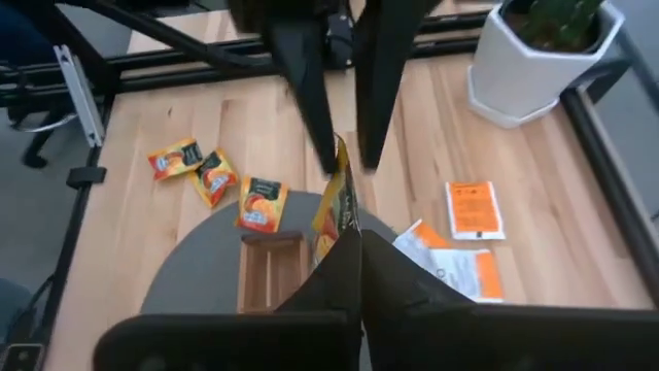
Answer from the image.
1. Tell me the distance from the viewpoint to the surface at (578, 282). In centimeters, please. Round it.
39 centimeters.
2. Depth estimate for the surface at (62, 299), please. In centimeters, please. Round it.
44 centimeters.
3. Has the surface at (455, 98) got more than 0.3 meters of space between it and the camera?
Yes.
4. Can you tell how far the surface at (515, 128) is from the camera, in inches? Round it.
19 inches.
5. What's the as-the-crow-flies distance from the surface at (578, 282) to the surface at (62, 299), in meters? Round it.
0.65 meters.
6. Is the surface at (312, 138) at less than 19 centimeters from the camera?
Yes.
